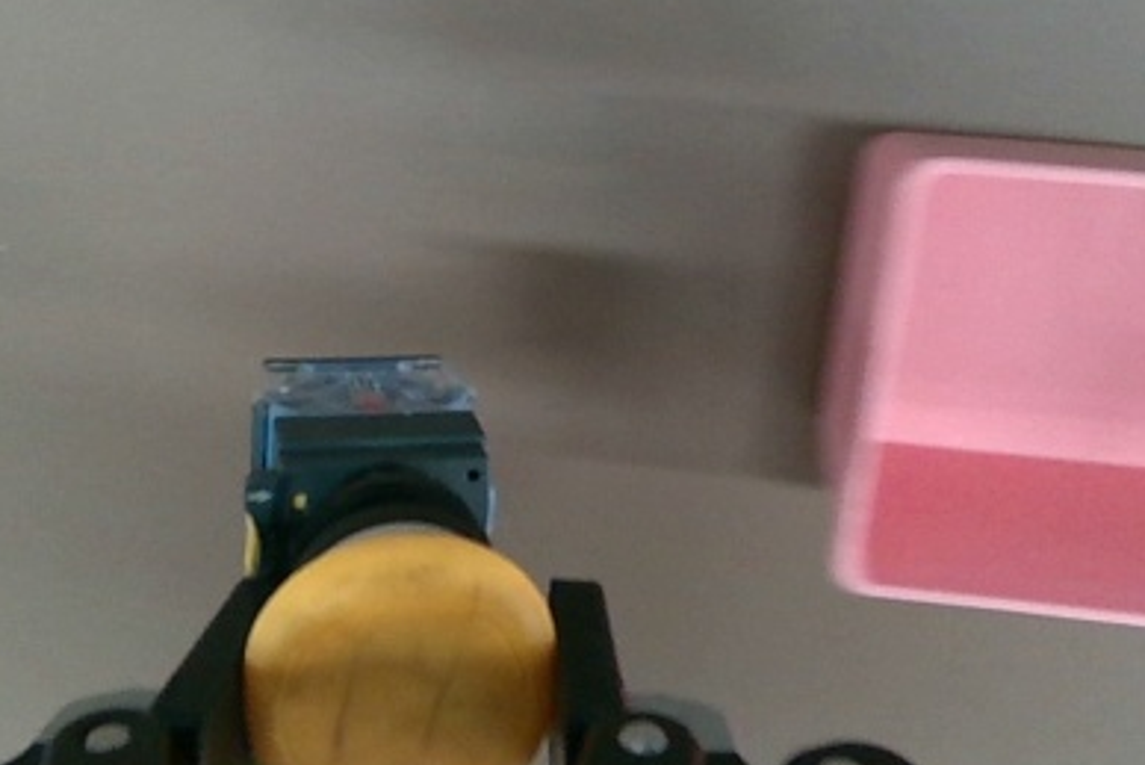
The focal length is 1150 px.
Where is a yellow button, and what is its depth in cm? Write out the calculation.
Location: (402, 657)
Endpoints: (246, 683), (553, 683)
Size in pixels = 553 − 246 = 307 px
Real size ≈ 3.6 cm
Distance = focal length × real size ÷ size in pixels = 1150 × 3.6 ÷ 307 = 13.5 cm
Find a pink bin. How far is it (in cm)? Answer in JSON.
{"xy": [1128, 394], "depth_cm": 32.6}
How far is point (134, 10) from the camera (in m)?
0.320
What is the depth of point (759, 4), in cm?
30.5
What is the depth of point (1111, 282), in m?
0.317
